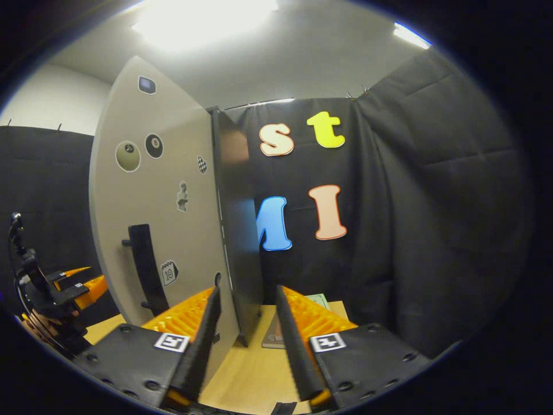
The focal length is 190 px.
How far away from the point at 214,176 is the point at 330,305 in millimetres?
819

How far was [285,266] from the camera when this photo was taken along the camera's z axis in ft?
2.931

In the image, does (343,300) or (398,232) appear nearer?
(398,232)

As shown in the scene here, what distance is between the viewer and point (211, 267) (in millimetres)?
347

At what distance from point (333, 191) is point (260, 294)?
0.638 meters

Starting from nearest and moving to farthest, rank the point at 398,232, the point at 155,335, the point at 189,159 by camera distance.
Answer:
the point at 155,335, the point at 189,159, the point at 398,232

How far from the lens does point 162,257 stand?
212 millimetres

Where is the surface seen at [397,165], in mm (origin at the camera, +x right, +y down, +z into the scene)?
(553, -212, 686)

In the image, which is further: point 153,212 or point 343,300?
point 343,300

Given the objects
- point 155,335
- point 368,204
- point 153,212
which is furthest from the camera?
point 368,204

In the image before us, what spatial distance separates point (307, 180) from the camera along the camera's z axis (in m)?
0.912

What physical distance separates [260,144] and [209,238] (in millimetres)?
740

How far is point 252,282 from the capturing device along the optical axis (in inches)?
23.15

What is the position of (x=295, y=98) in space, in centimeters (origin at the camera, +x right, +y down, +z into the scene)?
(15.8, -81.6, 102.2)

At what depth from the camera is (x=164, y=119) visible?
23.7 centimetres

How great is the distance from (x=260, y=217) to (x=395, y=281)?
75.5 cm

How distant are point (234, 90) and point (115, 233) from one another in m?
1.414

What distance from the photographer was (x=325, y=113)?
93.6 cm

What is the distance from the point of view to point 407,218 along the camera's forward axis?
638 mm

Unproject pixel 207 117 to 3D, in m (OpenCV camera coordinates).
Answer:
(-0.170, -0.266, 0.401)

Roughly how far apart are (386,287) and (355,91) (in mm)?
1346

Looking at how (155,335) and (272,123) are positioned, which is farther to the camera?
(272,123)

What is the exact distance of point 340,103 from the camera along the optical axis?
93.1cm
